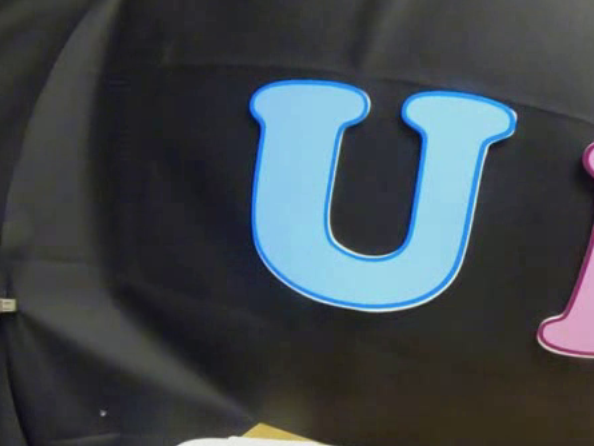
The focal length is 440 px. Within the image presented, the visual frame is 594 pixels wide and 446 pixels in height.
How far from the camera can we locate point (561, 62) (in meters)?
0.405

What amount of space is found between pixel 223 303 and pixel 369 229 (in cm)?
27.3

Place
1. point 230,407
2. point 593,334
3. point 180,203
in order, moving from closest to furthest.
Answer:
point 593,334 < point 180,203 < point 230,407

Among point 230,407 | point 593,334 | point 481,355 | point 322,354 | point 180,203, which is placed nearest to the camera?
point 593,334

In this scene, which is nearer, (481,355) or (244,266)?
(481,355)

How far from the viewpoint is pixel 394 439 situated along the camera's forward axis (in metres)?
0.585

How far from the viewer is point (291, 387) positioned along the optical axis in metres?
0.642

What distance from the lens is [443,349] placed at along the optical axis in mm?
507

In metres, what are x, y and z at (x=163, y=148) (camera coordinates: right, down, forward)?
(-0.223, -0.135, 0.662)

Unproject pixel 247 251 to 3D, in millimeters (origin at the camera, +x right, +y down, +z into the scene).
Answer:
(-71, 43, 608)

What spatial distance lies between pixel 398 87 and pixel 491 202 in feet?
0.650

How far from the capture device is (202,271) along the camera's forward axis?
0.656 meters

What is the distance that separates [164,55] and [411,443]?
0.822 metres

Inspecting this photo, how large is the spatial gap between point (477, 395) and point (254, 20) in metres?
0.697

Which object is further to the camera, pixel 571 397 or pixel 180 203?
pixel 180 203

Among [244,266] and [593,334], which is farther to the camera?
[244,266]

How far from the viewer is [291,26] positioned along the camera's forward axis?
556mm

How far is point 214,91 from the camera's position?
0.612 m

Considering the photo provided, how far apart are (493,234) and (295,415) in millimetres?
474

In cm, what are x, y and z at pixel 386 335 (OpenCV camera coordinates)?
(11.5, 17.0, 54.1)

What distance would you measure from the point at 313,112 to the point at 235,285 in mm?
293

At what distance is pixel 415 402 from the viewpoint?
0.546 metres

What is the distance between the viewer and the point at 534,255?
438 mm
